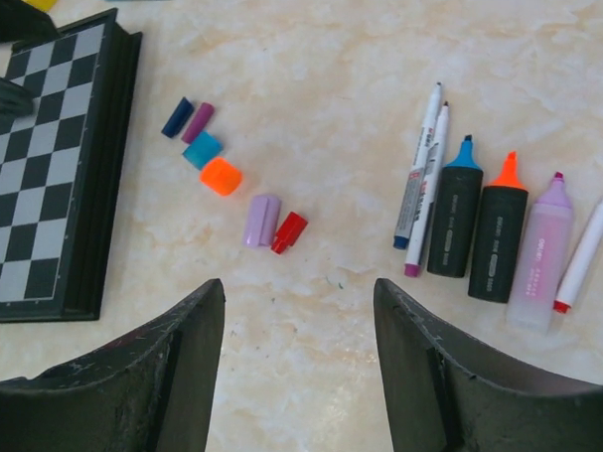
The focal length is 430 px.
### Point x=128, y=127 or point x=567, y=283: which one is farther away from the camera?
point x=128, y=127

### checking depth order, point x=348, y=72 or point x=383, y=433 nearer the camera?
point x=383, y=433

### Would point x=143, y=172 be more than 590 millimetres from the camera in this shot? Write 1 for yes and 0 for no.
0

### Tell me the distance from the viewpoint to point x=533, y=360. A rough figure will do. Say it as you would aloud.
two hundred fifty-two millimetres

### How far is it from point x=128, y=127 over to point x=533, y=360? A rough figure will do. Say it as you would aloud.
four hundred fourteen millimetres

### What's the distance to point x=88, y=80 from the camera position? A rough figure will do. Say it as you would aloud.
four hundred thirty-one millimetres

